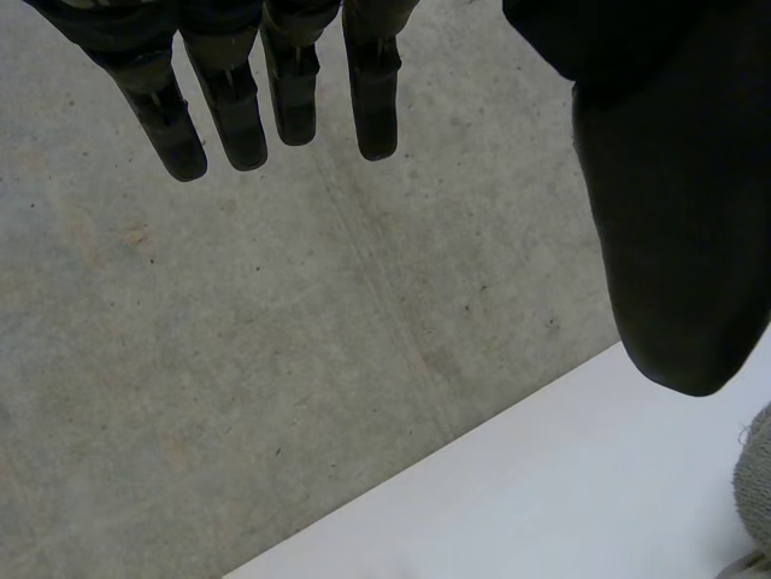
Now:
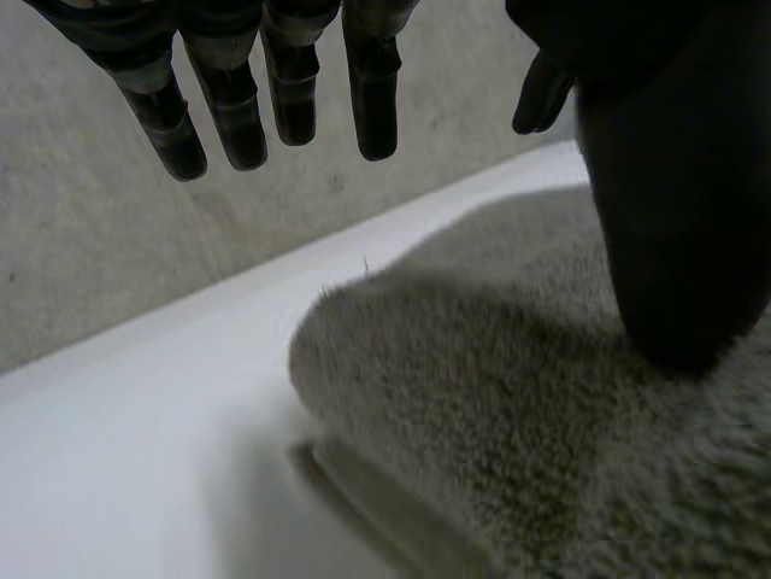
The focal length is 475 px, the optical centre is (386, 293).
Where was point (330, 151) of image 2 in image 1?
[544, 295]
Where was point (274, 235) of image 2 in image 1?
[498, 387]
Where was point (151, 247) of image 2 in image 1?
[390, 411]
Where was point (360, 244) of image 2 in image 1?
[604, 395]
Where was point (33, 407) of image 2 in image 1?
out of view
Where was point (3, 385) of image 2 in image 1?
[278, 563]
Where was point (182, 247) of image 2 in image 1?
[417, 408]
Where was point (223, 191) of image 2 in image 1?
[450, 348]
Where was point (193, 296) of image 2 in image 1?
[429, 457]
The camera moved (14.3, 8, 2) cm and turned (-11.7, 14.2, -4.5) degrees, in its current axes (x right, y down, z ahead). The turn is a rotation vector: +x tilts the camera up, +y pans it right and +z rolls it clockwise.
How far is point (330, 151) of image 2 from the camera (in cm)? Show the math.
Same point in image 1: (544, 295)
Lens distortion: small
With the camera's turn undone = (544, 295) rotated by (11.7, -14.2, 4.5) degrees = (425, 206)
Shift in x = 425 − 330 = 95 px
Pixels from centre = 425 − 386 = 39 px
Depth = (focal length × move right − pixels from centre × move ahead) ÷ shift = (475 × 14.3 − 39 × 2) ÷ 95 = (6792.5 − 78) ÷ 95 = 6714.5 ÷ 95 = 70.7 cm
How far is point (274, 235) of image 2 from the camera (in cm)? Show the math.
Same point in image 1: (498, 387)
Lens distortion: small
With the camera's turn undone = (498, 387) rotated by (11.7, -14.2, 4.5) degrees = (373, 291)
Shift in x = 373 − 274 = 99 px
Pixels from centre = 373 − 386 = -13 px
Depth = (focal length × move right − pixels from centre × move ahead) ÷ shift = (475 × 14.3 − (-13) × 2) ÷ 99 = (6792.5 − (-26)) ÷ 99 = 6818.5 ÷ 99 = 68.9 cm
